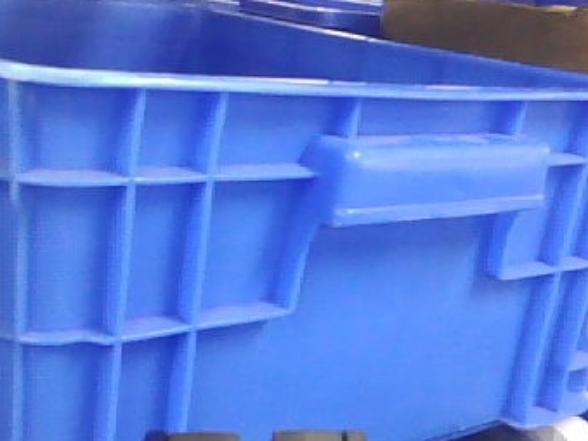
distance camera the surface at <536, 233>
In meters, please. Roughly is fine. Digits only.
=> 0.39
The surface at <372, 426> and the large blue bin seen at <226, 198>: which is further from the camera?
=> surface at <372, 426>
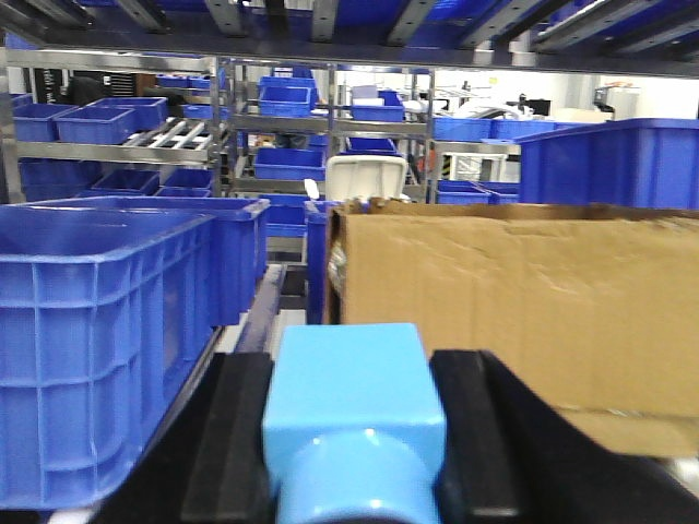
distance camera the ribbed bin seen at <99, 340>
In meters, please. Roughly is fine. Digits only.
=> 0.35
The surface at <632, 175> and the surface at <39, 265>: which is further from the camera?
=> surface at <632, 175>
